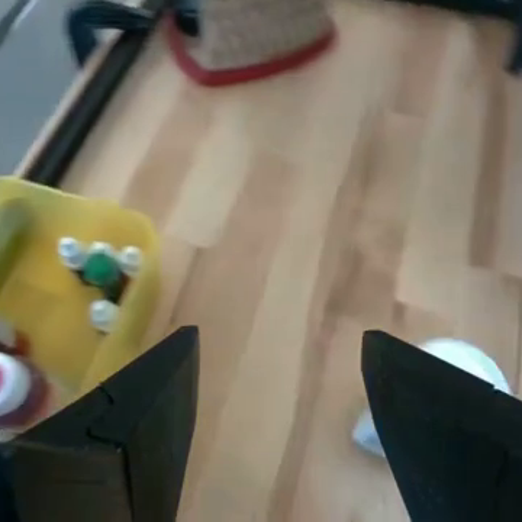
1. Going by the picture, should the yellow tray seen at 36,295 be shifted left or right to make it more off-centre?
left
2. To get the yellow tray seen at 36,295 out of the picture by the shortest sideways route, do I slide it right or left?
left
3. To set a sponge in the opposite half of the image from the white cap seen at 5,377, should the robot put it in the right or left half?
right
